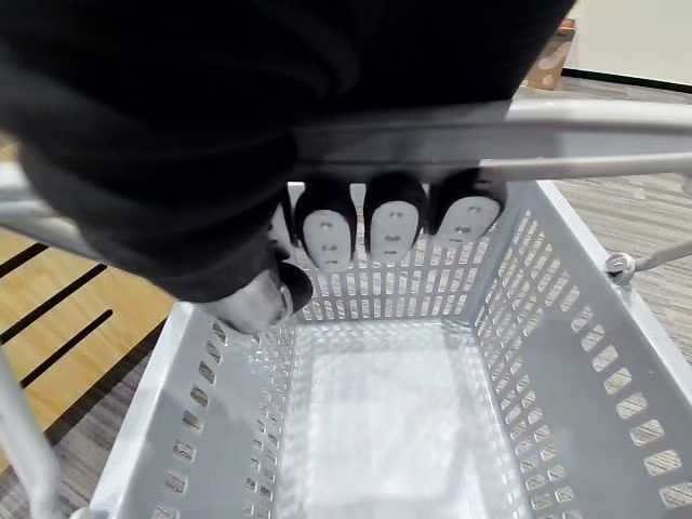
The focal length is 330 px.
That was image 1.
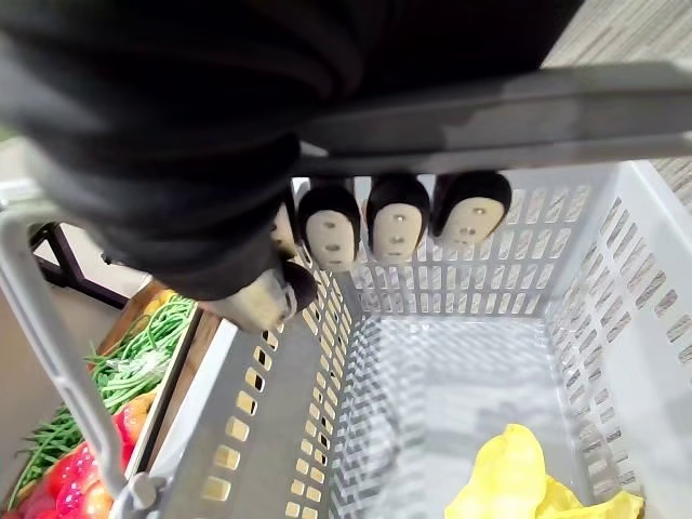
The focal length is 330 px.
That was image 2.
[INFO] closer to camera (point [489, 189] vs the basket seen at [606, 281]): point [489, 189]
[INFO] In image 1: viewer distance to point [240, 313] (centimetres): 9.0
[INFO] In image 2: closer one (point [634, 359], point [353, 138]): point [353, 138]
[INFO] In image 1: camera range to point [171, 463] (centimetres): 16.1
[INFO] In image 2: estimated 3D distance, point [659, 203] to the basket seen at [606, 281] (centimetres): 7.4
